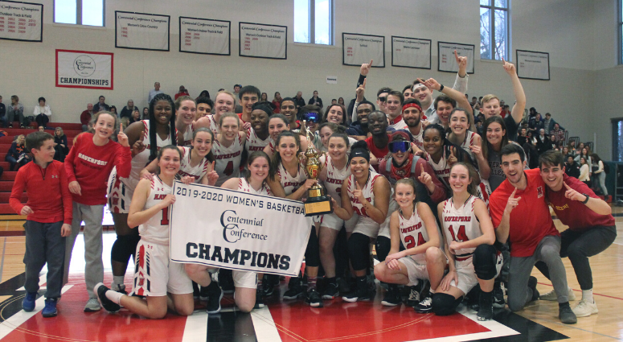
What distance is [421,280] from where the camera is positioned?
184 inches

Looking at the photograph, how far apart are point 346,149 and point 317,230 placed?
888mm

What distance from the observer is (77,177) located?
4480 millimetres

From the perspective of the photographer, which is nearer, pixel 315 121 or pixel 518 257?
pixel 518 257

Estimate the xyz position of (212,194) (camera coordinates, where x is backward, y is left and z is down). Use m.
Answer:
(-4.39, 0.93, 0.22)

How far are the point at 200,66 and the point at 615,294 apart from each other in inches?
585

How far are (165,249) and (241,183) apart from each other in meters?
0.95

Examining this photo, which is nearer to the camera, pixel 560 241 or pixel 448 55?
pixel 560 241

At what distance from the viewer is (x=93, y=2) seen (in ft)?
52.1

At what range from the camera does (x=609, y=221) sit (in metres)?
4.25

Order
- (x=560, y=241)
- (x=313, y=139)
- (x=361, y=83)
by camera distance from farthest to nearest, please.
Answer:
1. (x=361, y=83)
2. (x=313, y=139)
3. (x=560, y=241)

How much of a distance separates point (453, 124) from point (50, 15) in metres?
15.4

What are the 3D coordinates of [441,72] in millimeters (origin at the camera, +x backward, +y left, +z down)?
(-19469, -5436, -4128)

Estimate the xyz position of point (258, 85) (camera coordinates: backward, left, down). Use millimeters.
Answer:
(-17375, 1977, -3175)

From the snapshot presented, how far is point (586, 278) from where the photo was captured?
420 centimetres

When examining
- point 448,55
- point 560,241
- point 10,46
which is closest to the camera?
point 560,241

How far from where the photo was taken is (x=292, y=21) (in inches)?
701

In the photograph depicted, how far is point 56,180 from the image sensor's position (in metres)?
4.36

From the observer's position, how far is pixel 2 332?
12.2 ft

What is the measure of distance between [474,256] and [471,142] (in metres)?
1.39

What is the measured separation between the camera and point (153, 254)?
4.12m

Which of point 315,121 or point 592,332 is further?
point 315,121

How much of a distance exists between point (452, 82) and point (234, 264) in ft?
56.8
